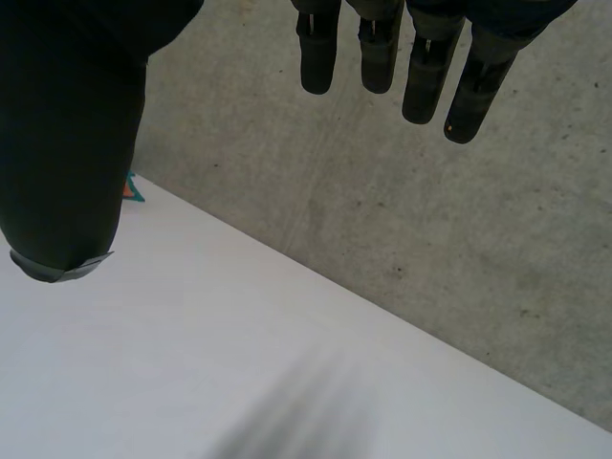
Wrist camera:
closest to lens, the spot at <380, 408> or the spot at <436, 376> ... The spot at <380, 408>.
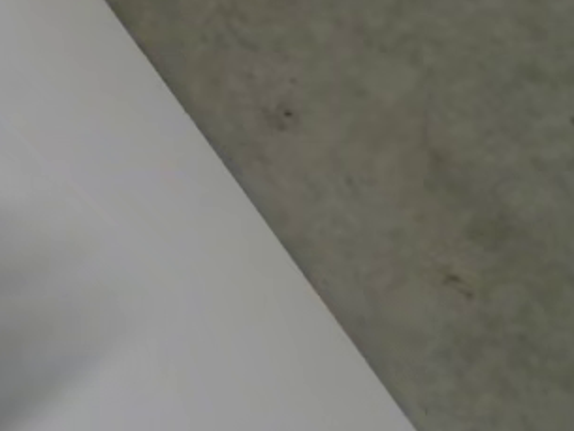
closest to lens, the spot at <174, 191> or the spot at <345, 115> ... The spot at <174, 191>.
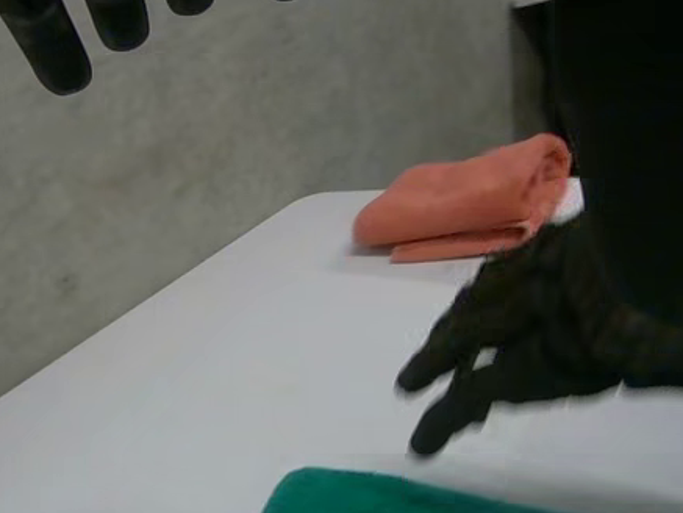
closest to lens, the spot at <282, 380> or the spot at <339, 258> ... The spot at <282, 380>.
